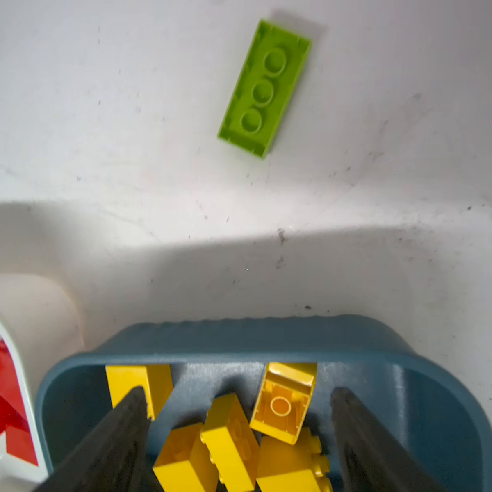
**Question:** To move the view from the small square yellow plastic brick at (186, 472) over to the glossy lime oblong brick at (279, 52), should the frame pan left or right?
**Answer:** Right.

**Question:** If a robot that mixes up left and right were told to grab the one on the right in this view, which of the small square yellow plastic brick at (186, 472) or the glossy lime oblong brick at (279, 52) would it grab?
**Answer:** The small square yellow plastic brick.

